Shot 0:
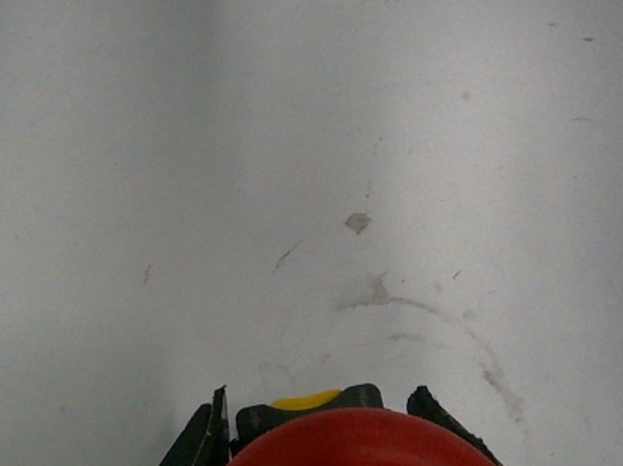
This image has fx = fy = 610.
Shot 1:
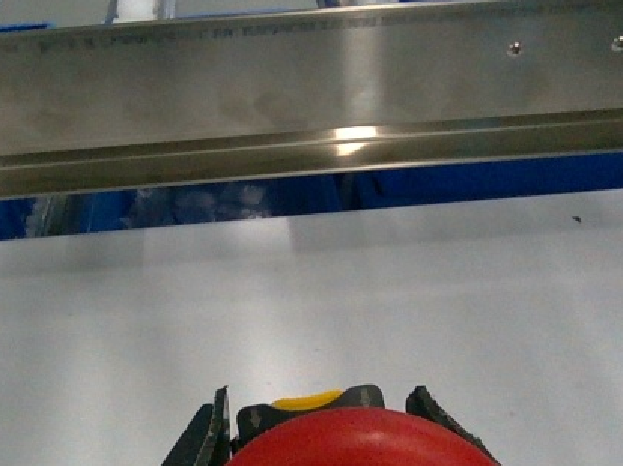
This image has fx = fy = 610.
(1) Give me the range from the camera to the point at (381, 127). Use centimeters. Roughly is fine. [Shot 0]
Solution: 15 cm
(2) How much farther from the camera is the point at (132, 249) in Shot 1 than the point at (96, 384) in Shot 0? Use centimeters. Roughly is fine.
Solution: 30 cm
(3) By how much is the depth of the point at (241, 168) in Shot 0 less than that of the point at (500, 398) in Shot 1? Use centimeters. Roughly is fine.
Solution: 22 cm
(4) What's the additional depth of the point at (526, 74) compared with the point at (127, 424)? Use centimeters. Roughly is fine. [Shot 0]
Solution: 3 cm
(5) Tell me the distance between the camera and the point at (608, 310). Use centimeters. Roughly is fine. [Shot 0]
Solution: 13 cm
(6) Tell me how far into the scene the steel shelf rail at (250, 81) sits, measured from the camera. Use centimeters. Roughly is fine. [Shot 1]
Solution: 31 cm
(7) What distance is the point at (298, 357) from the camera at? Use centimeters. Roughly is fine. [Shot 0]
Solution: 13 cm
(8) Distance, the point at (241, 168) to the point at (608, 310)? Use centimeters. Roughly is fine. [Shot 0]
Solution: 9 cm
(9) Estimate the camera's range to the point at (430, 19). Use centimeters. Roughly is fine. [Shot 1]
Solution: 30 cm
